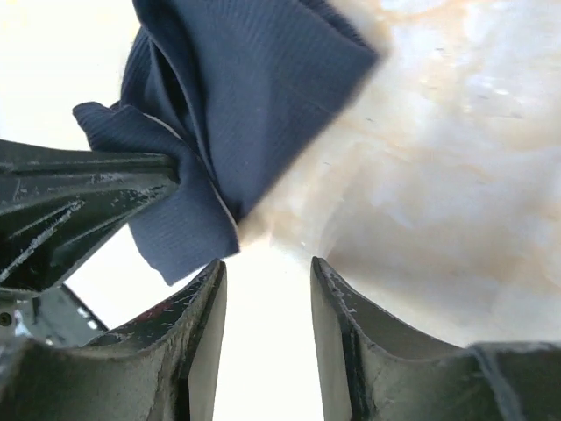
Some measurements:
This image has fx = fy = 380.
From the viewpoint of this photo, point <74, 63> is 23.0 cm away.
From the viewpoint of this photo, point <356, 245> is 14.1 cm away.
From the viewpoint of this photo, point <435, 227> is 12.2 cm away.
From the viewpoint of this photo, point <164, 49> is 14.6 cm away.
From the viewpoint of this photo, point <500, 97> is 10.2 cm away.
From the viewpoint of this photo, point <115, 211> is 15.6 cm away.
